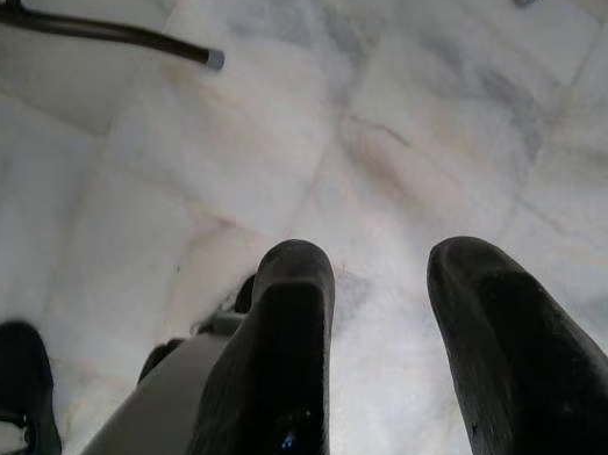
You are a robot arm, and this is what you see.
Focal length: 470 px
The camera sees point (594, 6) at a depth of 714mm.
Point (430, 441) is at a depth of 643mm.
Measured from the camera, point (11, 402) is 583mm away.
